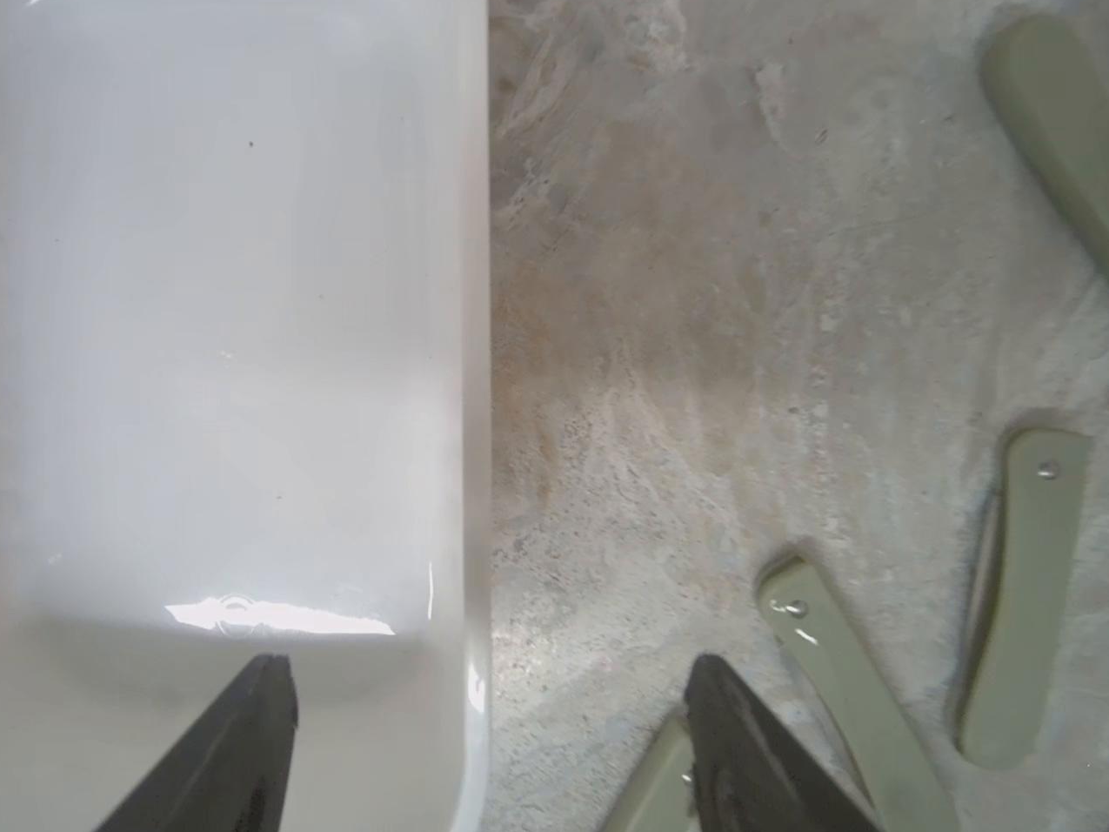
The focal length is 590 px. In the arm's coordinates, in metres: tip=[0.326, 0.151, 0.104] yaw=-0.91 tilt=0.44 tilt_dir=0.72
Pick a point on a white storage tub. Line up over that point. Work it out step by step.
White storage tub: pixel (83, 44)
Spot straight below the gripper: (497, 506)
Error right in the picture ~ -0.127 m
Error up in the picture ~ 0.133 m
Picture right, in the arm's axes = (cos(yaw), sin(yaw)) = (cos(-0.91), sin(-0.91)) = (0.614, -0.790)
Picture up, in the arm's axes = (-sin(yaw), cos(yaw)) = (0.790, 0.614)
Move = error right * picture right + error up * picture up = -0.127 * (0.614, -0.790) + 0.133 * (0.790, 0.614) = (0.027, 0.182) m
Target = tip + move = (0.326, 0.151) + (0.027, 0.182) = (0.353, 0.333) m
Length of the move = sqrt(0.027**2 + 0.182**2) = 0.184 m
Already lined up (within 0.02 m)? 0.184 >= 0.02, so no
